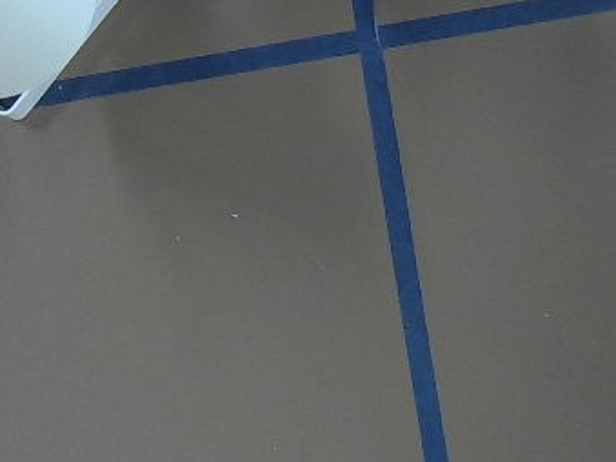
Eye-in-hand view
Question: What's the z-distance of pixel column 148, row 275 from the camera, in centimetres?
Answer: 35.9 centimetres

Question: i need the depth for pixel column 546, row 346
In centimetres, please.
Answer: 35.1 centimetres

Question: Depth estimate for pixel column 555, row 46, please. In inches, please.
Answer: 13.8 inches

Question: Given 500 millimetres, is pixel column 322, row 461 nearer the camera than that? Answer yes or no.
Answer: yes

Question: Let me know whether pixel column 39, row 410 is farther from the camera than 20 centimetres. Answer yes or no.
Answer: yes

